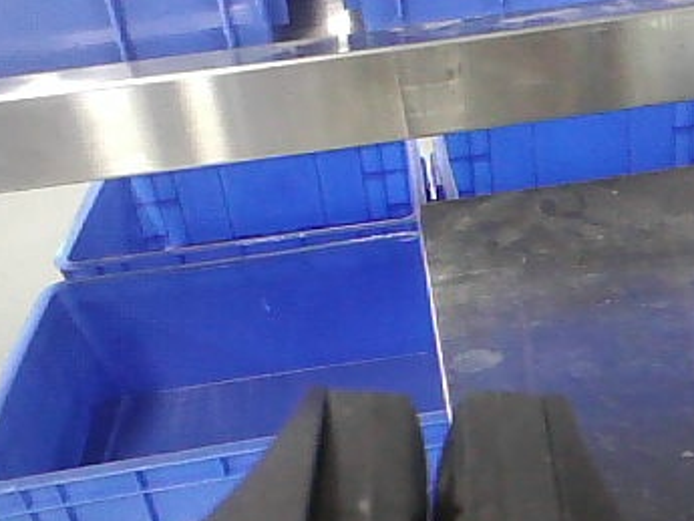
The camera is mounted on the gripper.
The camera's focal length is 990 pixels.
the silvery steel shelf rail located at (186,115) / the spot at pixel (630,184) distance - 269 millimetres.
the silvery steel shelf rail located at (186,115) range from camera - 588 millimetres.
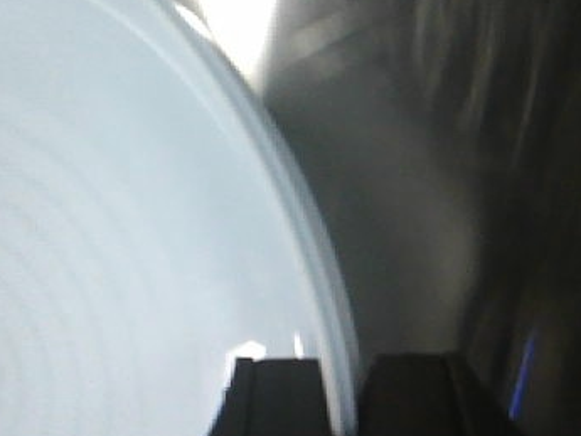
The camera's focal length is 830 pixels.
the spot at pixel (211,103) / the plate located at (9,288) distance - 64 millimetres.
the spot at pixel (125,29) range from camera - 137 millimetres.
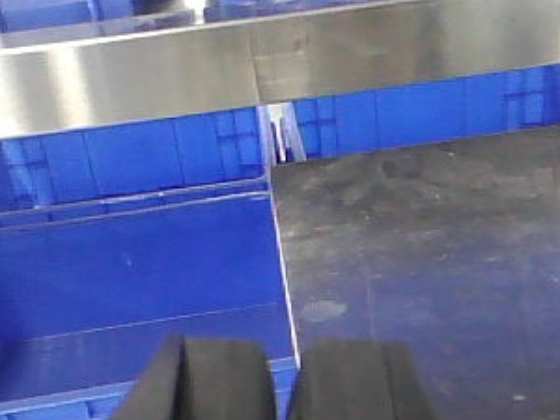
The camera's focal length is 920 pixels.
the blue bin located at (109,335) / the spot at pixel (234,307) distance - 161 millimetres.
the shelf located at (239,66) range from camera - 580 millimetres.
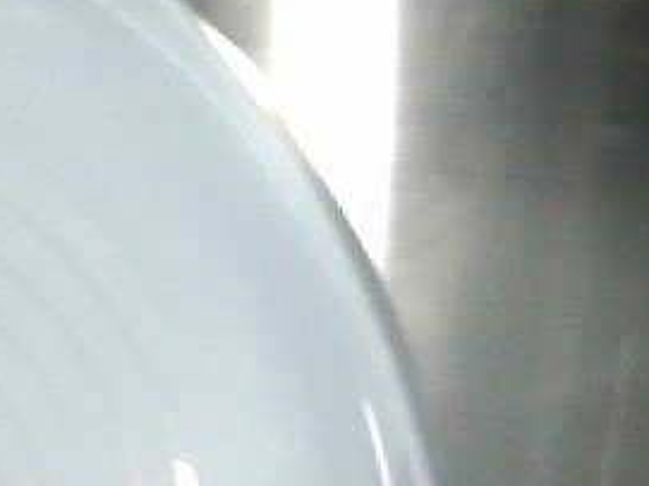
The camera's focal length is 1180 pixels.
the spot at pixel (171,5) / the spot at pixel (379,156) distance - 153 millimetres.
the spot at pixel (171,5) range from camera - 131 millimetres.
